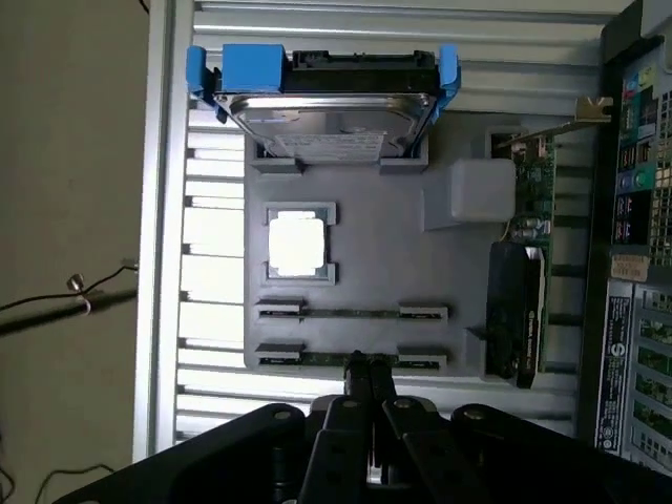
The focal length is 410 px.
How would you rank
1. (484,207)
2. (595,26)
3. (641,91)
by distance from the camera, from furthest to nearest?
(595,26), (641,91), (484,207)

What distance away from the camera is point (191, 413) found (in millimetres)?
353

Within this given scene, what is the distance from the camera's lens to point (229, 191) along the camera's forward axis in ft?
1.118

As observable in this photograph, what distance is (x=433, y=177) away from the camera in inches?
12.62

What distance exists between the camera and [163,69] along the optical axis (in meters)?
0.339

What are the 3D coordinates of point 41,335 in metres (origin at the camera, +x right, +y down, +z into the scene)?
(-0.901, 0.242, 1.254)

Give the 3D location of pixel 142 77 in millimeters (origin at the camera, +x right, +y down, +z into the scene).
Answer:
(-572, -533, 1214)

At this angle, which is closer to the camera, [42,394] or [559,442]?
[559,442]

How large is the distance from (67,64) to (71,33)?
0.095 meters

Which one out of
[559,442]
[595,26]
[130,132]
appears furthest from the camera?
[130,132]

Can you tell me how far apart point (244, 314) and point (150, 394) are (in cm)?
11.2

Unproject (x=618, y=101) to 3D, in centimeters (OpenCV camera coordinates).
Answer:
(20.9, -11.5, 30.1)

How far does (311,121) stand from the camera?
20.2 centimetres

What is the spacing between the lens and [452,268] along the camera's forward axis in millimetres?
321

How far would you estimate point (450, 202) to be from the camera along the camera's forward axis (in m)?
0.189

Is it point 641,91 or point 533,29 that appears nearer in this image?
point 641,91

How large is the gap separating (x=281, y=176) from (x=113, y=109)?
1.156 meters

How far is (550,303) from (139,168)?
3.957ft

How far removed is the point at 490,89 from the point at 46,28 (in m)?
1.468

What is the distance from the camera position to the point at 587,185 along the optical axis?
0.323m

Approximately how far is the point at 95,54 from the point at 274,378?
1319 mm

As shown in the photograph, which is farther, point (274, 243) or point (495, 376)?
point (274, 243)

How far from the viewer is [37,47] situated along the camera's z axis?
1.247m
